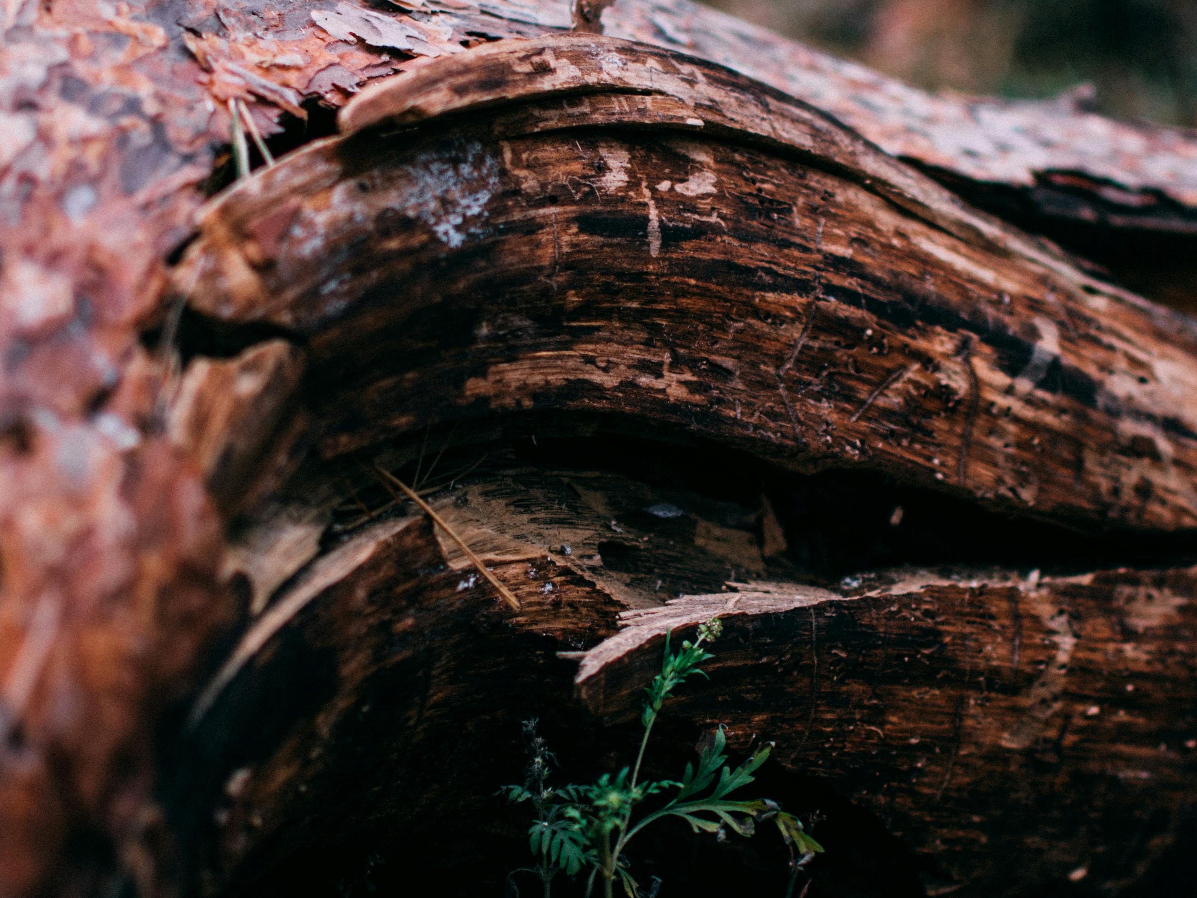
The span of the dry grass blade at pixel (453, 538) from edge to edge is 0.2 centimetres.
